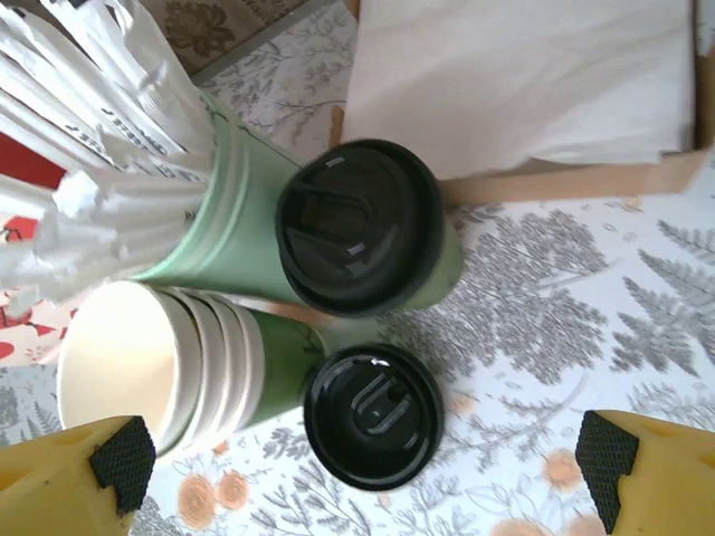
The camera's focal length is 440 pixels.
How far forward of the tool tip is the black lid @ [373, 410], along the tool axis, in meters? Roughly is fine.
0.15 meters
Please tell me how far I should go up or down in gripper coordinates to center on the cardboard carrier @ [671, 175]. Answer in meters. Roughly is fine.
Up by 0.02 meters
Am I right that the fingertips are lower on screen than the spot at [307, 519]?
No
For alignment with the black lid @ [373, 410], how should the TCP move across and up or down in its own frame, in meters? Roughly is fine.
Right by 0.01 meters; down by 0.13 meters
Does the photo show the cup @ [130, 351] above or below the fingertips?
Above
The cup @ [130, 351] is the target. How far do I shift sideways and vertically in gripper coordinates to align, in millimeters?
Left by 123 millimeters; down by 67 millimeters
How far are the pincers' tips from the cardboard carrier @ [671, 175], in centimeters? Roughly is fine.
22 centimeters
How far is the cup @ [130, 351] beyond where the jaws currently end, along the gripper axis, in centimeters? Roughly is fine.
12 centimeters
